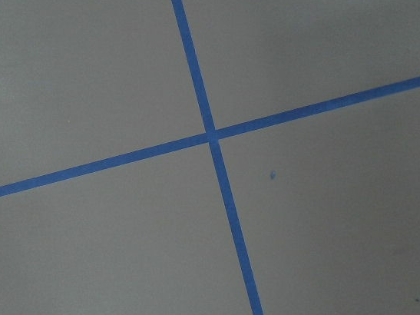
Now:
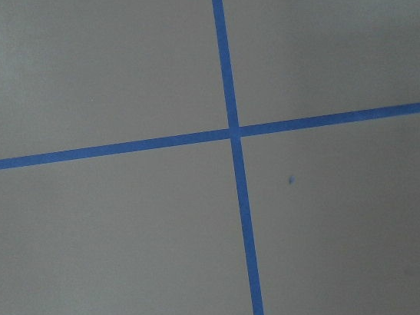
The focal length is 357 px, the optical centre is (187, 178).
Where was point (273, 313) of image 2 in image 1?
[271, 308]
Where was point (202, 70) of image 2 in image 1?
[172, 79]
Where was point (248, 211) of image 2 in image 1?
[234, 211]
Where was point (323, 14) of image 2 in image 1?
[284, 10]
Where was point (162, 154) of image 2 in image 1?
[143, 165]
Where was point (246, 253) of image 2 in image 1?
[237, 253]
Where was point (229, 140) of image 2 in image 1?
[207, 144]
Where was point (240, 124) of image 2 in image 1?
[216, 127]
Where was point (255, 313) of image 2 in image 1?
[253, 310]
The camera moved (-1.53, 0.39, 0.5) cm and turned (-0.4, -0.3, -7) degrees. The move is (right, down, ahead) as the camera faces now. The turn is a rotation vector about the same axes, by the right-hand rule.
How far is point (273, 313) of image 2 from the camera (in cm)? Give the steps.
In image 1: (271, 308)
Lens distortion: small
Corrected for the turn = (271, 308) rotated by (0.4, 0.3, 7) degrees = (256, 315)
Parallax in x = 256 - 273 = -17 px
Pixels from centre = 256 - 187 = 69 px
Depth = (focal length * move right - pixels from centre * move ahead) / parallax = (357 * (-1.53) - 69 * 0.5) / (-17) = (-546.21 - 34.5) / (-17) = -580.71 / (-17) = 34.2 cm
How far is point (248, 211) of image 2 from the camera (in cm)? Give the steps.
In image 1: (234, 211)
Lens distortion: small
Corrected for the turn = (234, 211) rotated by (0.4, 0.3, 7) degrees = (232, 214)
Parallax in x = 232 - 248 = -16 px
Pixels from centre = 232 - 187 = 45 px
Depth = (focal length * move right - pixels from centre * move ahead) / parallax = (357 * (-1.53) - 45 * 0.5) / (-16) = (-546.21 - 22.5) / (-16) = -568.71 / (-16) = 35.5 cm
